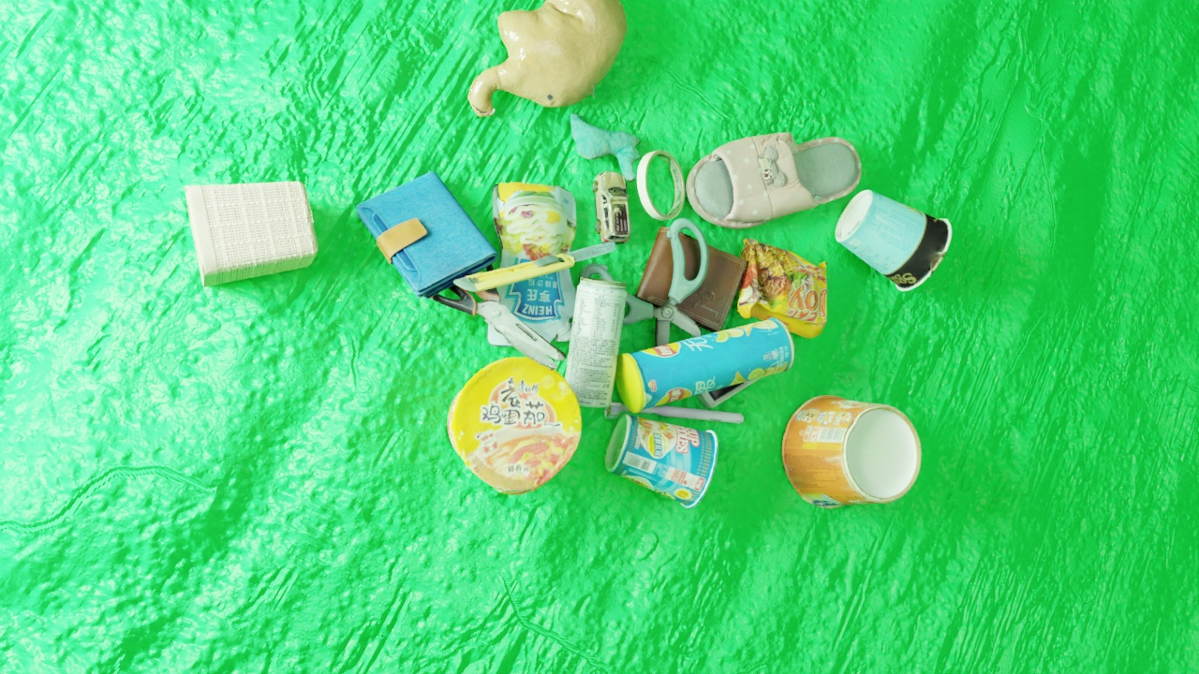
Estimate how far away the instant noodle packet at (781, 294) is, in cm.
111.5
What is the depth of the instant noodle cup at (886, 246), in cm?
115.9
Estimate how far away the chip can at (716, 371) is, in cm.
103.2
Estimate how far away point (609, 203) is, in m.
1.032
